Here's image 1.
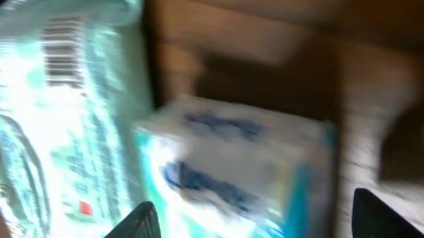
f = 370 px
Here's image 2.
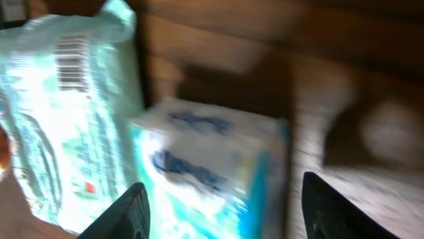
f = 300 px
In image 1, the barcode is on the left.
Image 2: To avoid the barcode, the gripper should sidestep right.
